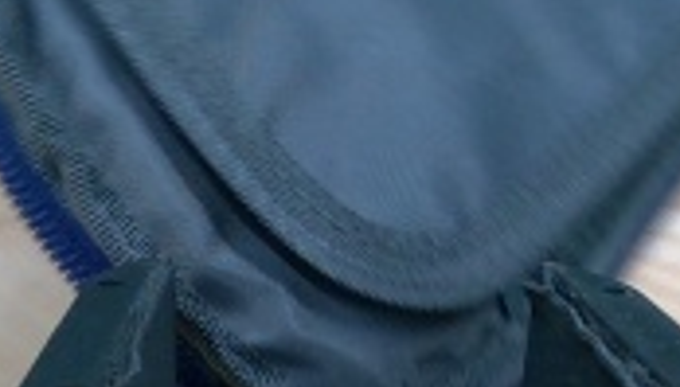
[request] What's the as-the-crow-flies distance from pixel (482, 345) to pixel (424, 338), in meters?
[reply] They're about 0.008 meters apart.
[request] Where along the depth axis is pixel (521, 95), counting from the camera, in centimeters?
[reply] Pixel (521, 95) sits about 16.7 centimeters away.
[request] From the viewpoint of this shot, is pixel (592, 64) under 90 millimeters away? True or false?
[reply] false
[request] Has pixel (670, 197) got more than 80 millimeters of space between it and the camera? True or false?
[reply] true
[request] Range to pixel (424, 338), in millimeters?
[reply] About 117 millimeters.
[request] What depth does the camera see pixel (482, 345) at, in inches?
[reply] Estimated at 4.6 inches.
